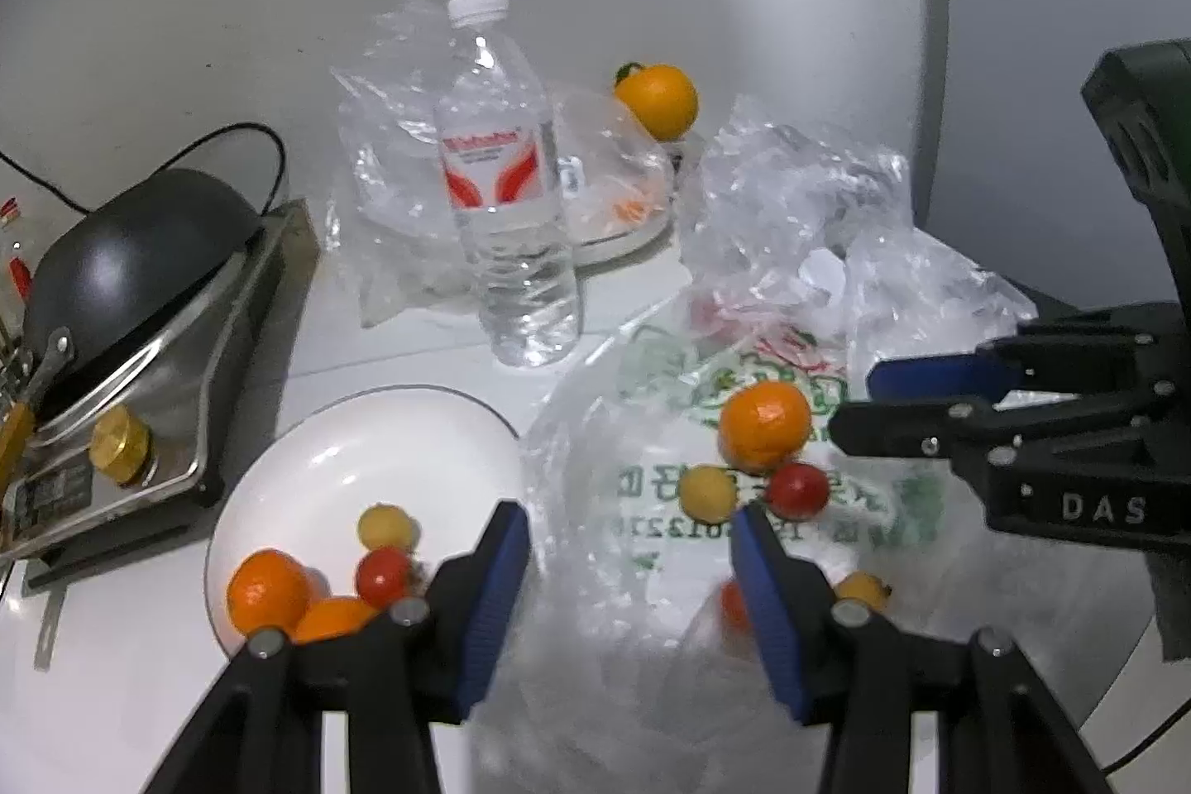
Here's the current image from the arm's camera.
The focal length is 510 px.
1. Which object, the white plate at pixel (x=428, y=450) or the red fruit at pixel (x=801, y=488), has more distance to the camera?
white plate
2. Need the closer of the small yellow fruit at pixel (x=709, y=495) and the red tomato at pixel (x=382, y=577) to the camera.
red tomato
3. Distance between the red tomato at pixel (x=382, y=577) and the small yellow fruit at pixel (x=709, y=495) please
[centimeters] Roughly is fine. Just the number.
14
